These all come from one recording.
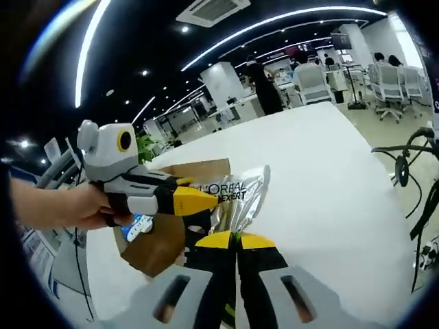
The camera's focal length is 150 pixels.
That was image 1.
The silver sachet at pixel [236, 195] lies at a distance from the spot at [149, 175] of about 0.11 m.
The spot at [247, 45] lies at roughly 3.82 m from the camera.
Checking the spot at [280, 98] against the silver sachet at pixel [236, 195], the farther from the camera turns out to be the spot at [280, 98].
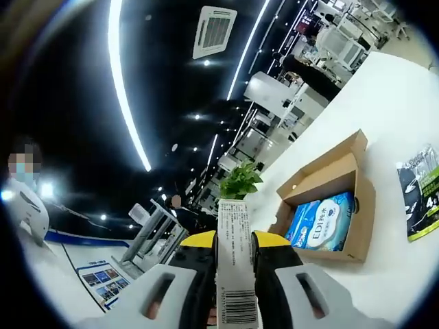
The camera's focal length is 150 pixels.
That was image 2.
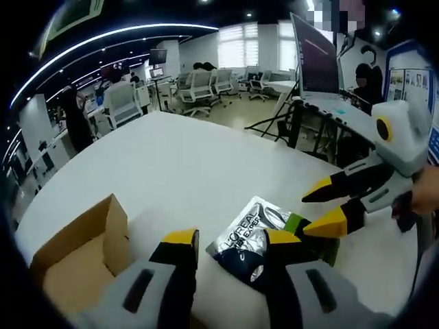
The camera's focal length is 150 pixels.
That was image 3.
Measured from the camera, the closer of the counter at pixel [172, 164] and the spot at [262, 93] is the counter at pixel [172, 164].
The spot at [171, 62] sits 4.23 m from the camera.
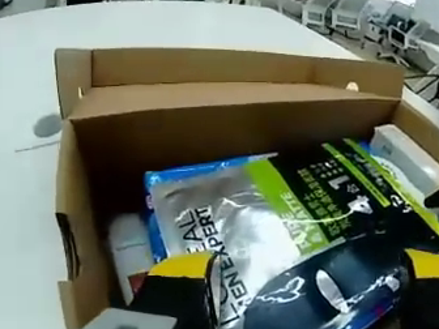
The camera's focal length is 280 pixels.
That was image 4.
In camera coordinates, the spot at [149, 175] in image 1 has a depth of 0.16 m.
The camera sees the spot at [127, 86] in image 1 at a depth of 2.63 m.
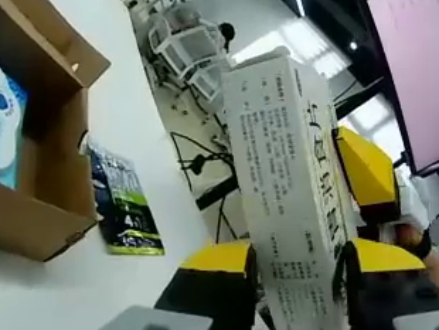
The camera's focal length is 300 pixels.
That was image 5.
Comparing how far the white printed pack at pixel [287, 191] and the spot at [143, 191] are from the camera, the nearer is the white printed pack at pixel [287, 191].
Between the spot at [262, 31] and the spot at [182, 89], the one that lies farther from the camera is the spot at [262, 31].
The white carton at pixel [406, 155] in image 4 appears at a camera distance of 0.20 m.
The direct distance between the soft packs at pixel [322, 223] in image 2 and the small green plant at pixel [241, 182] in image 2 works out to 0.67 m.
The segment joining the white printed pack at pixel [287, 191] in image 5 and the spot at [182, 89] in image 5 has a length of 4.01 m.
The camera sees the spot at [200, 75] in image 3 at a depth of 2.20 m.
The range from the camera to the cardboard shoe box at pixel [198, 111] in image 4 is 0.17 m.
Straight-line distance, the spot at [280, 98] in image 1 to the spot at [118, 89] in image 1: 3.93 m.
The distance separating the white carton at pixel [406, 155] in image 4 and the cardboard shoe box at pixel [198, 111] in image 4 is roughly 0.18 m.
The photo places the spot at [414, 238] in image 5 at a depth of 0.16 m.
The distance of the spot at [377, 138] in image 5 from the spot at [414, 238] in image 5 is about 4.79 m.
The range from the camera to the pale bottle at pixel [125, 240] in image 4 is 0.16 m.
